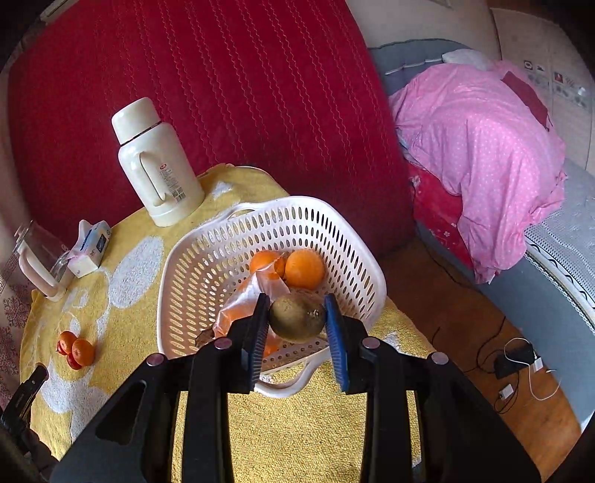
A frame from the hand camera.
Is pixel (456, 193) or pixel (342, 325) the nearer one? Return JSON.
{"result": "pixel (342, 325)"}

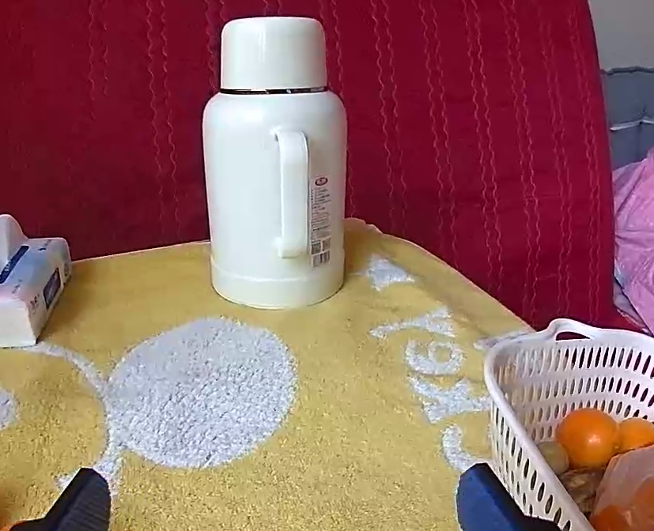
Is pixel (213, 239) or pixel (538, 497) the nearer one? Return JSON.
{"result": "pixel (538, 497)"}

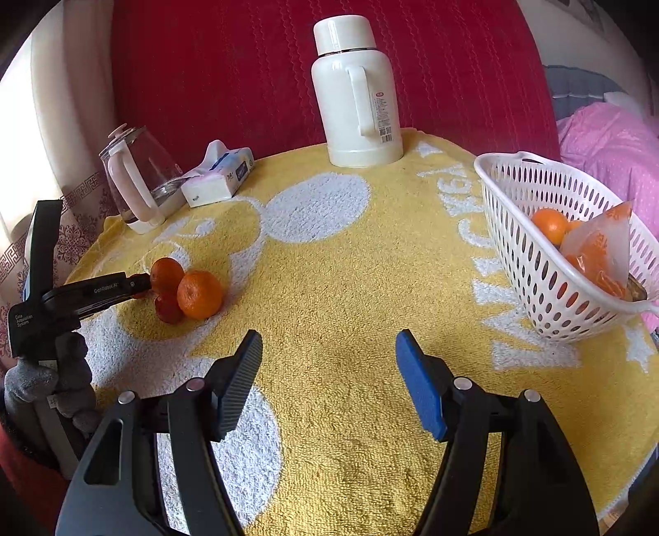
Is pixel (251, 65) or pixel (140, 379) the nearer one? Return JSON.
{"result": "pixel (140, 379)"}

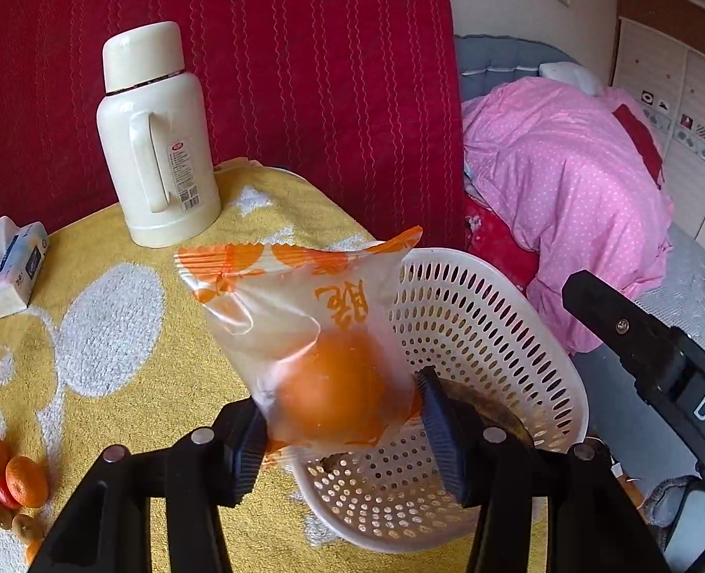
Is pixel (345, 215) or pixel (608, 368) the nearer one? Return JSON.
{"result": "pixel (345, 215)"}

